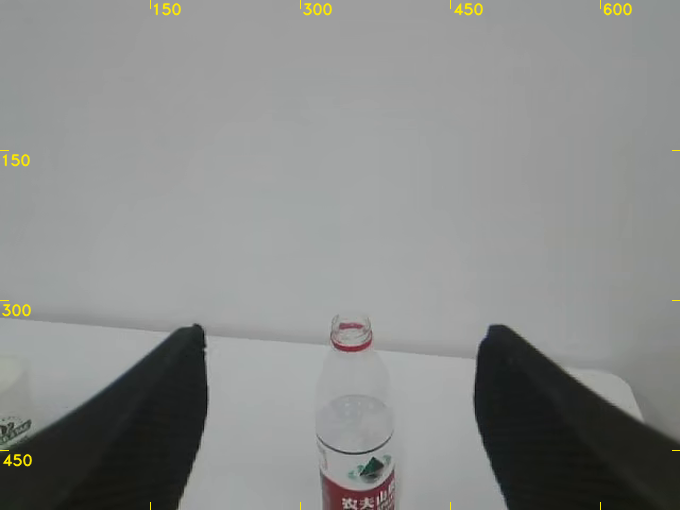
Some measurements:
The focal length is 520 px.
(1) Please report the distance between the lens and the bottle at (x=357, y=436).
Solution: Roughly 397 mm
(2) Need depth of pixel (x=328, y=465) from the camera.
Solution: Roughly 416 mm
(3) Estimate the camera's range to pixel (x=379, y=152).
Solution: Roughly 600 mm
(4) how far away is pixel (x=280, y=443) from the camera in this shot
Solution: Roughly 567 mm
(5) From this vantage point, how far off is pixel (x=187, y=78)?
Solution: Roughly 602 mm
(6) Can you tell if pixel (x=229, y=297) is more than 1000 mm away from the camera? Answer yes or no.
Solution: No
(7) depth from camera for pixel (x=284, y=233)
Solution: Roughly 671 mm
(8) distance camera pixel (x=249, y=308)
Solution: Roughly 736 mm
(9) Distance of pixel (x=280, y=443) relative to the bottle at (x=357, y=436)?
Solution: Roughly 201 mm
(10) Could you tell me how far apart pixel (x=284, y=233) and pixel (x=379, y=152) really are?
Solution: Roughly 166 mm
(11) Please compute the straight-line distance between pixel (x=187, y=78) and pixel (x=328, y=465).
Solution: Roughly 441 mm
